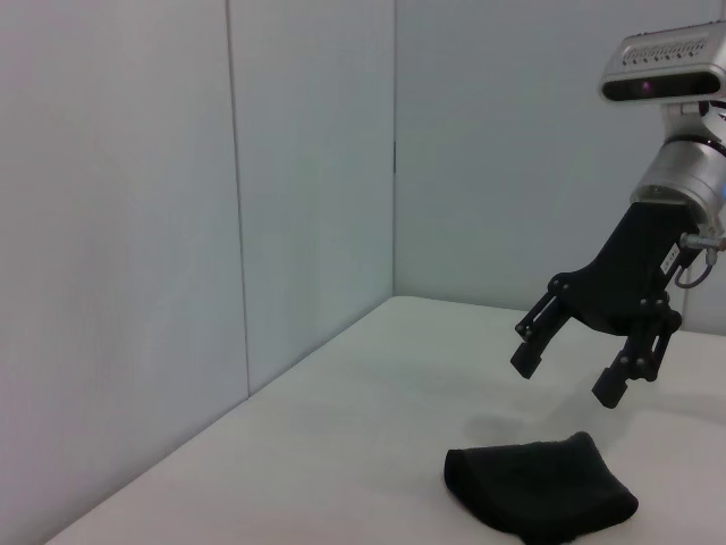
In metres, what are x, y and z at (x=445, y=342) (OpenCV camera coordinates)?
(0.110, 0.081, 0.847)

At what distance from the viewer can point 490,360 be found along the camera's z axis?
79.1 cm

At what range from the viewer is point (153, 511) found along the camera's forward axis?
52.0 centimetres

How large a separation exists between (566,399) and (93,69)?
52.0 cm

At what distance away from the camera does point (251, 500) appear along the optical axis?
0.53 m

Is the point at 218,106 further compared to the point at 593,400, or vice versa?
the point at 593,400

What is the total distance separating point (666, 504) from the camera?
1.722 feet

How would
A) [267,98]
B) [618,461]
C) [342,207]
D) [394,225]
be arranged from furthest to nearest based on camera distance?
[394,225]
[342,207]
[267,98]
[618,461]

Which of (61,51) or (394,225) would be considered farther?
(394,225)

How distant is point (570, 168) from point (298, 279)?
384 millimetres

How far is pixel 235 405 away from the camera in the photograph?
2.239 ft

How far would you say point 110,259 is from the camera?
51.3 centimetres

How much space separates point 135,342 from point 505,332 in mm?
493

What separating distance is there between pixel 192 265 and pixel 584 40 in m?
0.55

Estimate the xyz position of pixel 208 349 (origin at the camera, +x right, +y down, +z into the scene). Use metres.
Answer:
(-0.135, 0.067, 0.632)

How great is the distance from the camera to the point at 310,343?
2.656 feet

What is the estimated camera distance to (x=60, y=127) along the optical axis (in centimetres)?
46.0

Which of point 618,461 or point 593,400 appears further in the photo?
point 593,400

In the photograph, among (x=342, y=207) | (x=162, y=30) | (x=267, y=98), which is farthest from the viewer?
(x=342, y=207)

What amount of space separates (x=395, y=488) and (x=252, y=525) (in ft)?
0.38

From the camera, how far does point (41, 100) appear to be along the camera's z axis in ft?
1.46

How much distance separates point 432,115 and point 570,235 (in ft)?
0.80

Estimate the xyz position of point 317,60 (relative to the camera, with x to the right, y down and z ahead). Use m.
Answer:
(-0.041, -0.230, 0.743)
